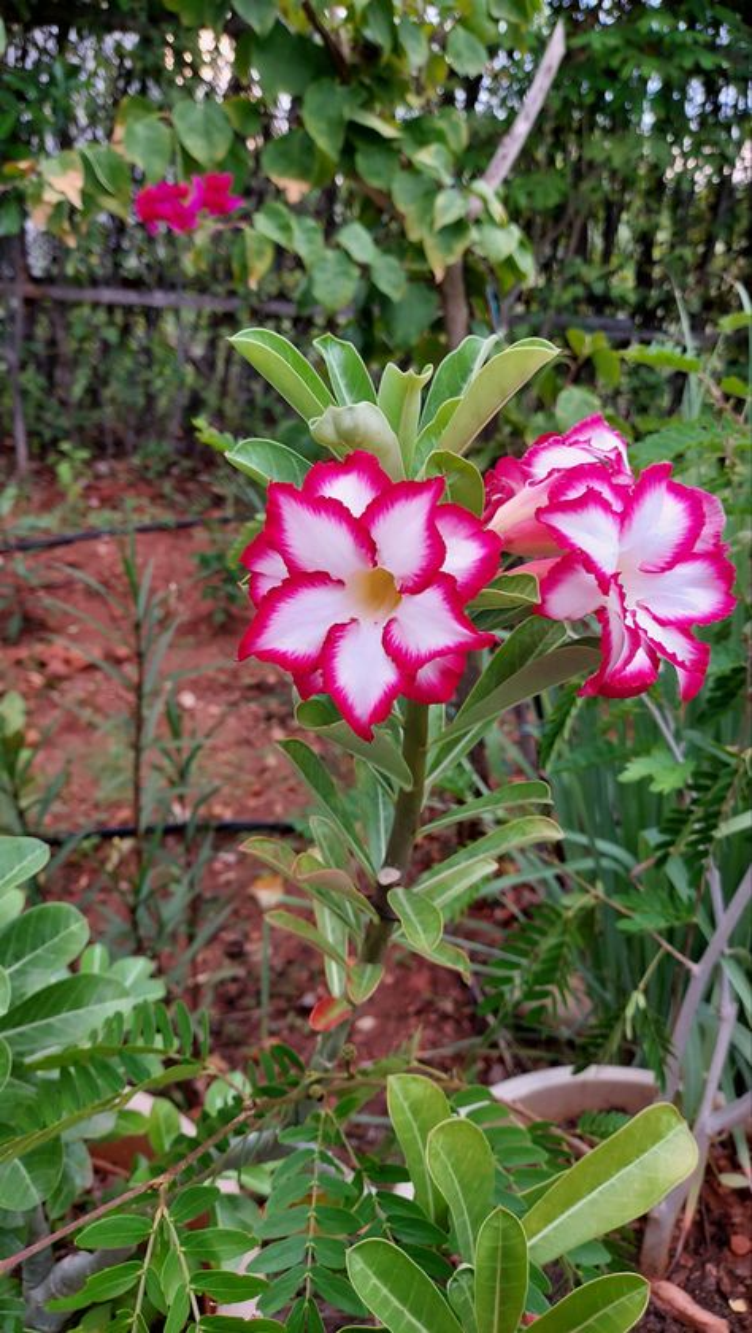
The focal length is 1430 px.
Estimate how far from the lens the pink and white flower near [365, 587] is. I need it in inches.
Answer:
24 in.
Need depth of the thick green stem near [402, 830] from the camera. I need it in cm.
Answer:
72 cm.
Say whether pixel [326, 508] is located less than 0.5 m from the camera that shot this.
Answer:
No.
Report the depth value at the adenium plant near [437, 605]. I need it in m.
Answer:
0.59 m.
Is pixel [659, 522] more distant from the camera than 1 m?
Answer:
No.
